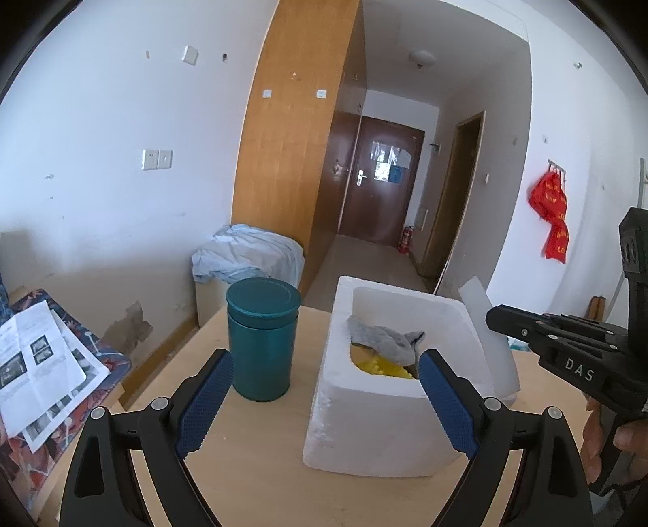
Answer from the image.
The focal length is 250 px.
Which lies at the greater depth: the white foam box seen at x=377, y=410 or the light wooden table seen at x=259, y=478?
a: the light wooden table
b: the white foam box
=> a
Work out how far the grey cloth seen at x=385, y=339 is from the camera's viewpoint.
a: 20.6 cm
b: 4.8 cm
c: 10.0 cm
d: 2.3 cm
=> a
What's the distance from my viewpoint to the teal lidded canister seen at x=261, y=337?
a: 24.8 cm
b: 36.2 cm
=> a
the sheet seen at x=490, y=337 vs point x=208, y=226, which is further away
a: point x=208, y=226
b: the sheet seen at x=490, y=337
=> a
